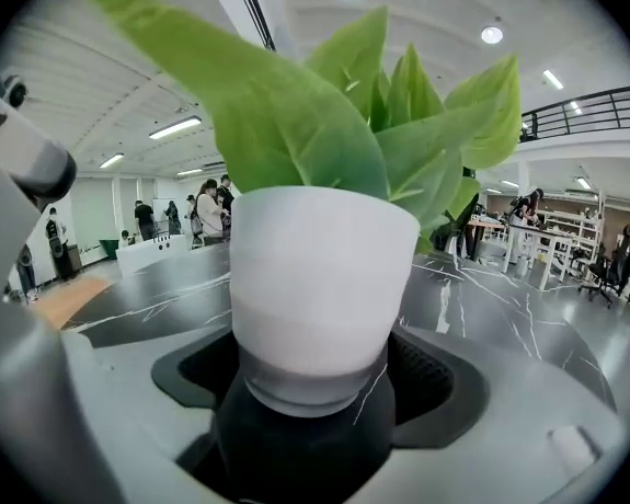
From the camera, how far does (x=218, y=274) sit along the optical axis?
267 mm

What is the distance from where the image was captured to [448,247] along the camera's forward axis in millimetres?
1010

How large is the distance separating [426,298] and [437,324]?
2.27 inches

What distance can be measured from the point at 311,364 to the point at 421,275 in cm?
28.4

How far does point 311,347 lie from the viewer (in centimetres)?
6.4

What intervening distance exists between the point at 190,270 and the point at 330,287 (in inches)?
13.30

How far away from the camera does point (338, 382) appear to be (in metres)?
0.07

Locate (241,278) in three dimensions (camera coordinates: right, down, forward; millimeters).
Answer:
(-33, 12, 70)

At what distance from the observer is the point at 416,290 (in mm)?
223

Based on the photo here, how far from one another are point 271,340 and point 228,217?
8.555ft

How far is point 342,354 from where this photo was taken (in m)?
0.07

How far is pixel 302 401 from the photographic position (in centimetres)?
7.1

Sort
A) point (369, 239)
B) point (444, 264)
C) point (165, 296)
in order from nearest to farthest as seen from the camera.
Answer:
point (369, 239) → point (165, 296) → point (444, 264)

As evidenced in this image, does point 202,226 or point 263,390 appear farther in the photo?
point 202,226

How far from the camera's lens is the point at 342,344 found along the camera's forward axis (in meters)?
0.07

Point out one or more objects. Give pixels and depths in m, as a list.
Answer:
- white pot (321, 286): 0.060 m

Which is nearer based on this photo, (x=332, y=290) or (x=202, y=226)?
(x=332, y=290)

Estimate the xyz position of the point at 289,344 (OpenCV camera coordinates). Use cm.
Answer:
(-1.1, 3.9, 6.5)
